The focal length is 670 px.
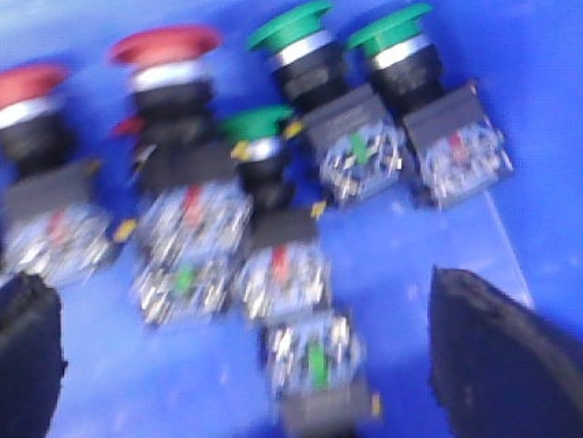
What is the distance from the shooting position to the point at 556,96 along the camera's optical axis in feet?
0.778

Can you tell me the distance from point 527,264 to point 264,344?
0.391ft

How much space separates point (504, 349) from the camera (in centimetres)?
9.3

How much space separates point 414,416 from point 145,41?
18.3 centimetres

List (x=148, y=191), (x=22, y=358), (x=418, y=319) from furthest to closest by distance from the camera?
(x=418, y=319) > (x=148, y=191) > (x=22, y=358)

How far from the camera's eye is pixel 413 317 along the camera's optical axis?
0.942ft

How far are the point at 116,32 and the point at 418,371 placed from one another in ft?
0.611

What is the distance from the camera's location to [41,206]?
230mm

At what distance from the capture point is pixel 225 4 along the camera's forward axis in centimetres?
27.5

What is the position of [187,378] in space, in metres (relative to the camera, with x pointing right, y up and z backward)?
(-0.041, -0.062, -0.266)

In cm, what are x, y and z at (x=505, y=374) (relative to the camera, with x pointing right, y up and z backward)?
(2.8, -2.0, -9.3)

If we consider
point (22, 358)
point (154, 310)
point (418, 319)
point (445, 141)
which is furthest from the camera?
point (418, 319)

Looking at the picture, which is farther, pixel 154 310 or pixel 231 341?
pixel 231 341

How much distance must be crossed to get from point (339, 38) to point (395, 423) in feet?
0.527

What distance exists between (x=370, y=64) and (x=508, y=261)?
4.12 inches

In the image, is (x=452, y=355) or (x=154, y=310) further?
(x=154, y=310)

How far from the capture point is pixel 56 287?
233 mm

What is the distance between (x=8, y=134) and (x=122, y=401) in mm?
110

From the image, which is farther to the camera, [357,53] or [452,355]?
[357,53]

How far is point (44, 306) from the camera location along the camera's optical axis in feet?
0.335

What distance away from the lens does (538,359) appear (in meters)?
0.085

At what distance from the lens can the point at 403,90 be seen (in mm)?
264

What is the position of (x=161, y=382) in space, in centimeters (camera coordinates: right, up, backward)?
(-5.1, -6.3, -26.4)
